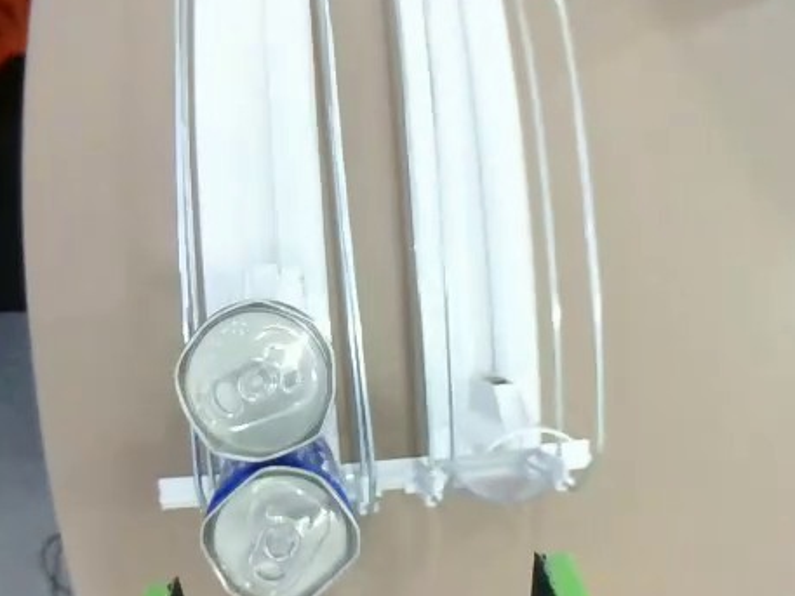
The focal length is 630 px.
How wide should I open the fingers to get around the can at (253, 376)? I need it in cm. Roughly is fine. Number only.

5

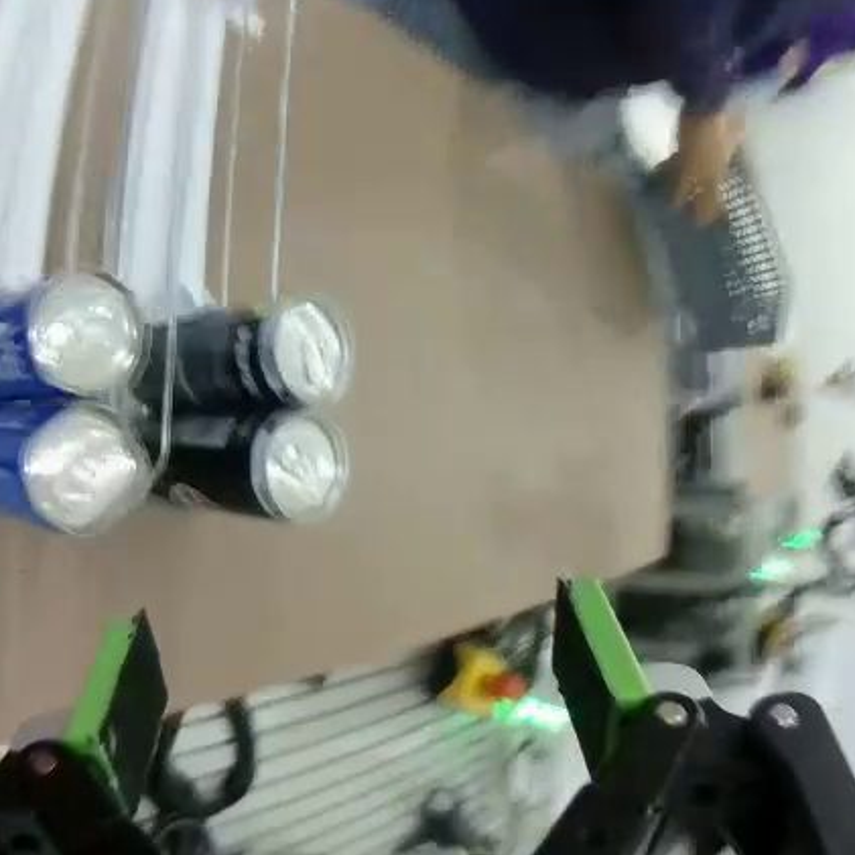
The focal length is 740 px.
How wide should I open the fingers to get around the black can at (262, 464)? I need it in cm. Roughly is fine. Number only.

5

